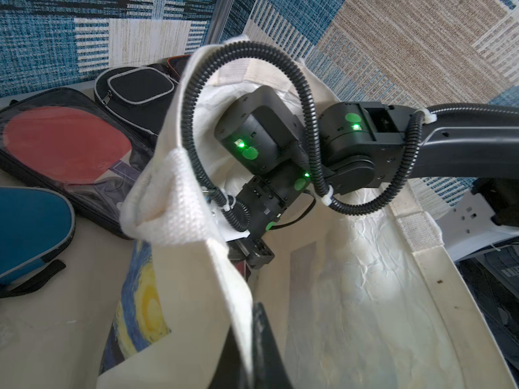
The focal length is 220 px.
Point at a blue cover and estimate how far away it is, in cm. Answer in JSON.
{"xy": [0, 236], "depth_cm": 25.3}
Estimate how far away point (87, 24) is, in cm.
41.9
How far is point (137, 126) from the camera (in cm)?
42.6
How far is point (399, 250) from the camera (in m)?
0.243
